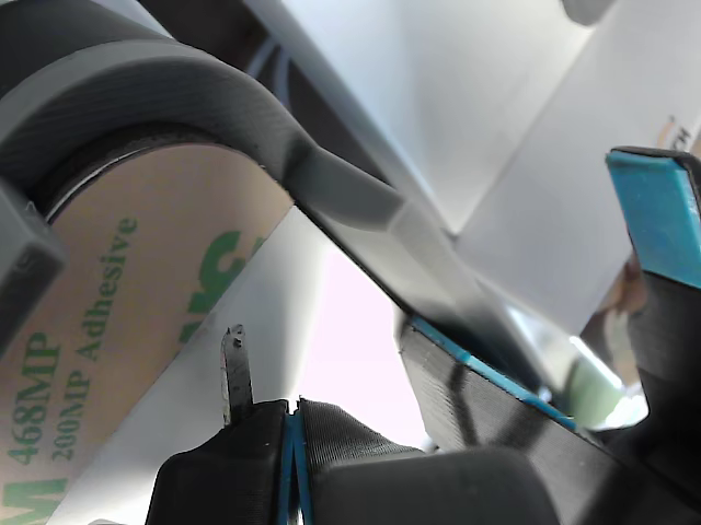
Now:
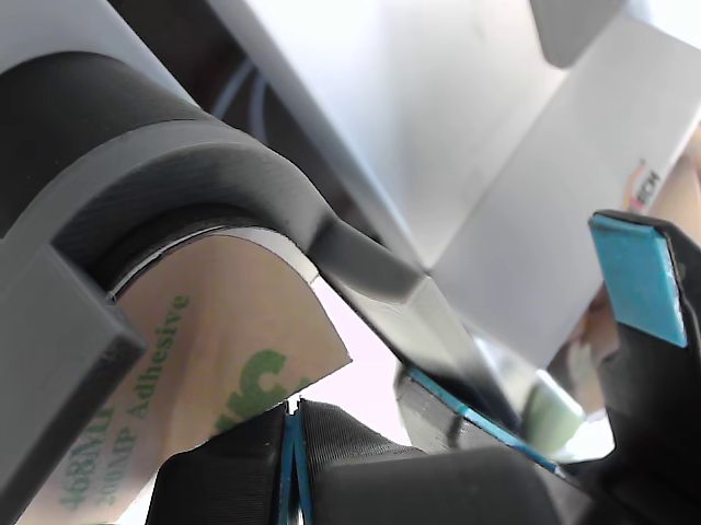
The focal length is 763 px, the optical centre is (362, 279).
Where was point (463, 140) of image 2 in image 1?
[486, 99]
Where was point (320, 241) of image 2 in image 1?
[296, 169]
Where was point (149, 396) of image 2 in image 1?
[100, 335]
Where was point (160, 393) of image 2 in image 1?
[113, 332]
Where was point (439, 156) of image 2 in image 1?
[461, 116]
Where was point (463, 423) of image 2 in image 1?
[466, 373]
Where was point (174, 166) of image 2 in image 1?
[120, 80]
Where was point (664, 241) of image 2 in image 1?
[685, 173]
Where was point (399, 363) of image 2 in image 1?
[399, 310]
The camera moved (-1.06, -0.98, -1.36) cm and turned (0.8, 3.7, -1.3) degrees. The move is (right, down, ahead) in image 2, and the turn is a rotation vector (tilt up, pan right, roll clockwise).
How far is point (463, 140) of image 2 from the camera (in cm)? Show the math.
Match in image 1: (486, 99)
Lens distortion: too large to triangulate
Depth by eye ≈ 33.2 cm
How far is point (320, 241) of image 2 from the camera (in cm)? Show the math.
Match in image 1: (296, 169)
Lens distortion: small
Without the rotation = (296, 169) rotated by (-0.8, -3.7, 1.3) degrees = (249, 177)
Disparity in x = 249 − 320 = -71 px
Pixels from centre = 249 − 362 = -113 px
Depth = (focal length × move right − pixels from centre × move ahead) ÷ disparity = (763 × (-1.06) − (-113) × (-1.36)) ÷ (-71) = (-808.78 − 153.68) ÷ (-71) = -962.46 ÷ (-71) = 13.6 cm
